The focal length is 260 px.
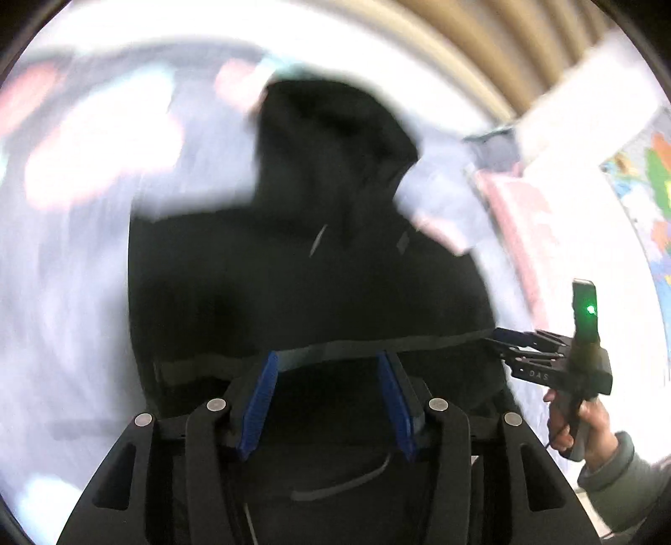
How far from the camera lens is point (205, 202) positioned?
0.758 ft

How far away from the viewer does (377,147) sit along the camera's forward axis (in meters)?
0.40

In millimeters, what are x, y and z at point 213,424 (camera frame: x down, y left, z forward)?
(41, 35, 63)

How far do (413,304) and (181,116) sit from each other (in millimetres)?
400

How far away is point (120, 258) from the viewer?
0.561ft

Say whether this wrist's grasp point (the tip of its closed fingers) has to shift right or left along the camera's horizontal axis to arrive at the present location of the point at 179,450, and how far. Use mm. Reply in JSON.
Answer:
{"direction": "left", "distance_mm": 47}

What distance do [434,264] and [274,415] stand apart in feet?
0.96

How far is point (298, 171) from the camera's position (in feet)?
0.92

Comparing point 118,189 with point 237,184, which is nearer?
point 118,189

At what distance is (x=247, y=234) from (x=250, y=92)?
0.32m

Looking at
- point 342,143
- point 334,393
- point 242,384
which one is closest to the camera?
point 242,384

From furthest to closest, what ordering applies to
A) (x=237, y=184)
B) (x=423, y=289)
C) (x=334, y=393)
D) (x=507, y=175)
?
1. (x=507, y=175)
2. (x=423, y=289)
3. (x=237, y=184)
4. (x=334, y=393)

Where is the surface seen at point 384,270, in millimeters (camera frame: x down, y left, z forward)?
(-17, -63, 302)

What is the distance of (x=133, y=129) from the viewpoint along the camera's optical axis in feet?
0.69

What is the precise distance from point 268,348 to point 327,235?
13.8cm

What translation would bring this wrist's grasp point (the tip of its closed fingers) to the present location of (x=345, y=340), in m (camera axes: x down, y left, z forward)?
(0.017, -0.014, 0.109)

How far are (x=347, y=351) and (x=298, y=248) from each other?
11.0 centimetres

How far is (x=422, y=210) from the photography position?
0.44 metres

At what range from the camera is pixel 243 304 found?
203 millimetres

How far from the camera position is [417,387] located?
8.7 cm

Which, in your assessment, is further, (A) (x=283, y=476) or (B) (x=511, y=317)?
(B) (x=511, y=317)

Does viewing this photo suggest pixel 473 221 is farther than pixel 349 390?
Yes

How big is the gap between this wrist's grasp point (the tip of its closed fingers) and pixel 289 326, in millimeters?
94

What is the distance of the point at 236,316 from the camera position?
19.7 cm

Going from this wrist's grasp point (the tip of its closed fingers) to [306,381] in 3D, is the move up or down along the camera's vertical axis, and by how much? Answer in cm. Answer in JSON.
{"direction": "down", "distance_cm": 4.5}

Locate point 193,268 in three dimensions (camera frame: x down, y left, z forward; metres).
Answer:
(-0.013, 0.111, 0.190)

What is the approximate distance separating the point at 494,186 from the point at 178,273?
0.80m
